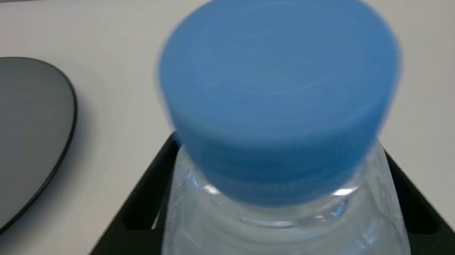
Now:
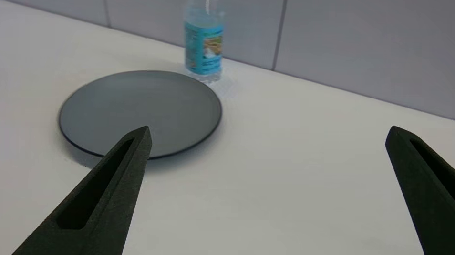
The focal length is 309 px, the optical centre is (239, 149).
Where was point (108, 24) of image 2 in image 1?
out of view
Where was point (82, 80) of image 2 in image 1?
out of view
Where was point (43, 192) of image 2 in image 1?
out of view
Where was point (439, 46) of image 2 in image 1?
out of view
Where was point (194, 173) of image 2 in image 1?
[72, 227]
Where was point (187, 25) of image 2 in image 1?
out of view
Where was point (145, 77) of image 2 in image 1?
out of view
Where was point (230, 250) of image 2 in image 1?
out of view
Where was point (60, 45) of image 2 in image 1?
out of view
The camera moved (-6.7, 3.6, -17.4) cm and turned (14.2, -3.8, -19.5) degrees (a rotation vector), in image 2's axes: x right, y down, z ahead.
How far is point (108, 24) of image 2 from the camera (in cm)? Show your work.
Match in image 1: out of view, so can't triangulate
Estimated depth ≈ 70.2 cm
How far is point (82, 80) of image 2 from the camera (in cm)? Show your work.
Match in image 1: out of view, so can't triangulate
Estimated depth ≈ 53.0 cm
